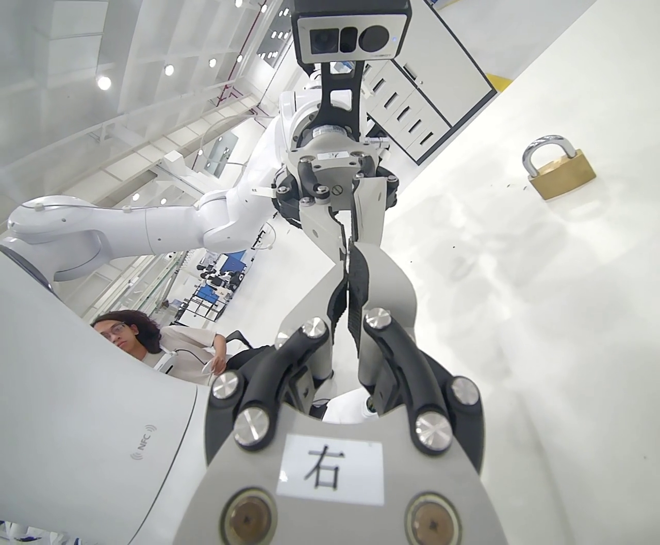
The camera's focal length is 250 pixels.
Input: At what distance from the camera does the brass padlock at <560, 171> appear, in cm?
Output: 21
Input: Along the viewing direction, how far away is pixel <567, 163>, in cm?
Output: 20
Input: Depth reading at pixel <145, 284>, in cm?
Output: 473
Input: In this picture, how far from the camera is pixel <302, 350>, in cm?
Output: 8
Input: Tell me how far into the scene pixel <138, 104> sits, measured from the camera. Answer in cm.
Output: 373
